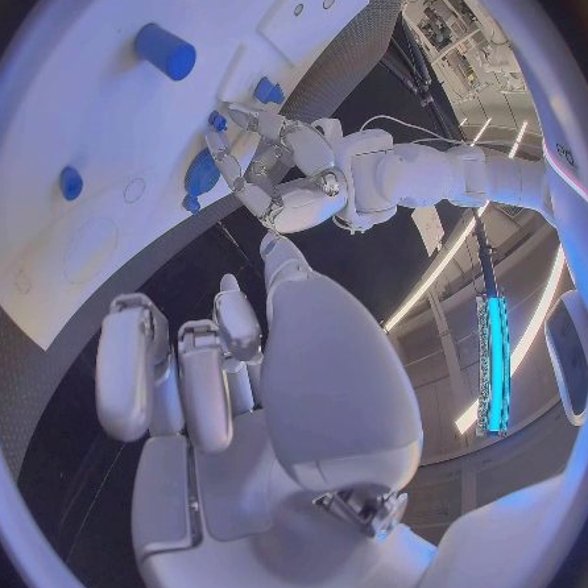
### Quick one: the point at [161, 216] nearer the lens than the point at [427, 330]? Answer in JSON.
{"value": true}

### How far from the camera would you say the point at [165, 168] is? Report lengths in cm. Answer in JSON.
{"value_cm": 13.7}

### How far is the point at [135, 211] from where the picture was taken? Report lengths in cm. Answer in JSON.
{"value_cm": 13.3}

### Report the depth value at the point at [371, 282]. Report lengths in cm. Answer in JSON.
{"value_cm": 107.2}

